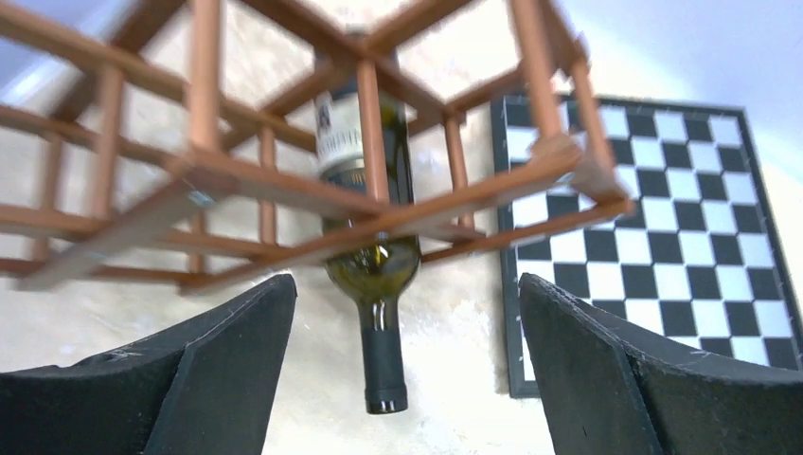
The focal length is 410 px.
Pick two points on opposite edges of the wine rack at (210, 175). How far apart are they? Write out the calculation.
Real span ≈ 38.6 cm
Edge pixels: (48, 146), (609, 146)
Apparent span = 609 − 48 = 561 px
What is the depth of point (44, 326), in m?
0.340
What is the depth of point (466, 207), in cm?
20.0
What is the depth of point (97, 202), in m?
0.214
